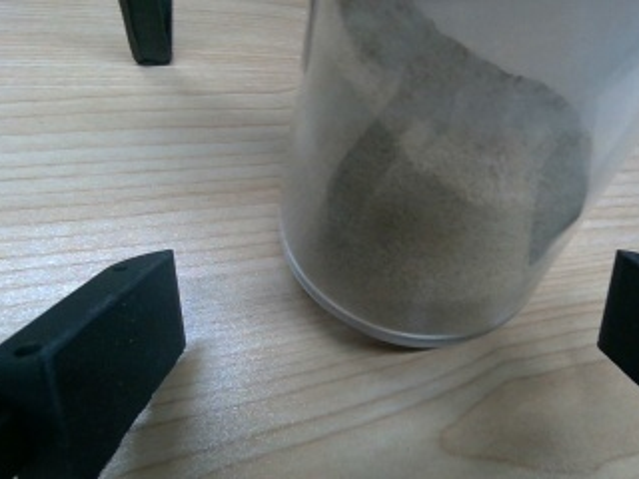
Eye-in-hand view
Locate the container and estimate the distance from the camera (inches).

(392,330), 3.8 in

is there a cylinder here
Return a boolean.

true

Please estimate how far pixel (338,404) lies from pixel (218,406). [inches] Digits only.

1.0

